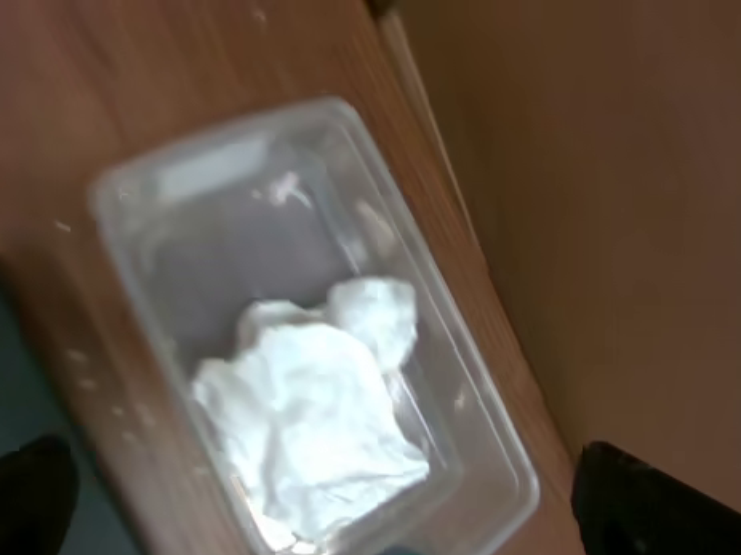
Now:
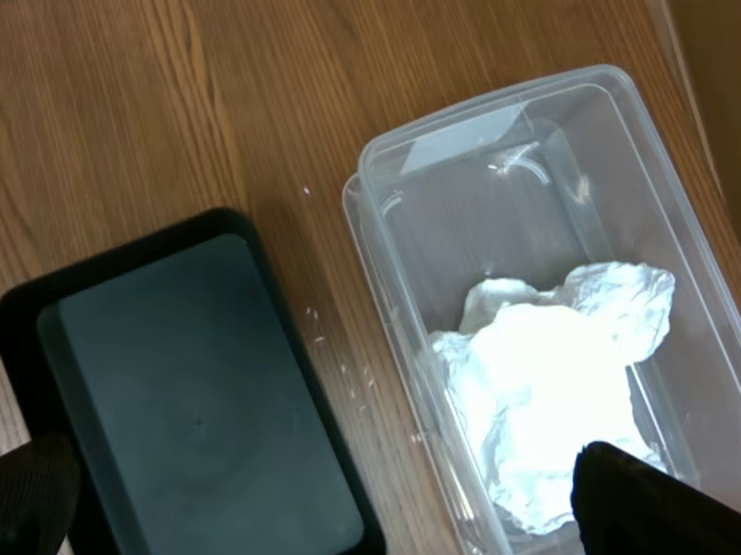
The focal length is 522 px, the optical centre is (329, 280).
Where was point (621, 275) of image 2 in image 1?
[374, 291]
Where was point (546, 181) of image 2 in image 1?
[310, 205]
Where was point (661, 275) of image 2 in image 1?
[405, 290]
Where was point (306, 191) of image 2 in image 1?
[65, 228]
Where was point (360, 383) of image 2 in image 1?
[138, 423]
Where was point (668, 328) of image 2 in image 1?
[416, 335]
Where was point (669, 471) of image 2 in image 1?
[436, 464]
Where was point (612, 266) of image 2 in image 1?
[366, 283]
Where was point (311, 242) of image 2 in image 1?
[72, 281]
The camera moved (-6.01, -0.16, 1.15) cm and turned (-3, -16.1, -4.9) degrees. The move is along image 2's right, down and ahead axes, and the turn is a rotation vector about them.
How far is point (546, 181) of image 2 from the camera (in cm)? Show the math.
Same point in image 1: (310, 205)
Lens distortion: small
Without the rotation = (310, 205) rotated by (3, 16.1, 4.9) degrees = (468, 179)
Parallax in x = 468 - 546 = -78 px
Pixels from centre = 468 - 329 = 139 px
Depth = (focal length * move right - pixels from centre * move ahead) / parallax = (522 * (-6.01) - 139 * 1.15) / (-78) = (-3137.22 - 159.85) / (-78) = -3297.07 / (-78) = 42.3 cm
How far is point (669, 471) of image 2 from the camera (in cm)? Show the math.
Same point in image 1: (436, 464)
Lens distortion: small
Without the rotation = (436, 464) rotated by (3, 16.1, 4.9) degrees = (582, 466)
Parallax in x = 582 - 669 = -87 px
Pixels from centre = 582 - 329 = 253 px
Depth = (focal length * move right - pixels from centre * move ahead) / parallax = (522 * (-6.01) - 253 * 1.15) / (-87) = (-3137.22 - 290.95) / (-87) = -3428.17 / (-87) = 39.4 cm
